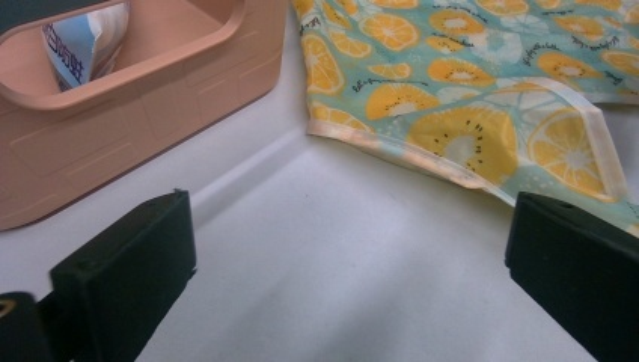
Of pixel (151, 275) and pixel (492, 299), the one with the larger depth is pixel (492, 299).
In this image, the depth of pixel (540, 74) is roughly 24.1 centimetres.
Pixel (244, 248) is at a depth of 14.3 centimetres.
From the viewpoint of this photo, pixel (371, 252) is 14.8 centimetres away.
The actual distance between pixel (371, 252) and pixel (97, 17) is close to 16.2 centimetres.
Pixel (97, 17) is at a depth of 14.5 centimetres.
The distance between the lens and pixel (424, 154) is 15.6 centimetres.
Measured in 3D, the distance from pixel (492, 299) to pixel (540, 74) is 18.6 centimetres.
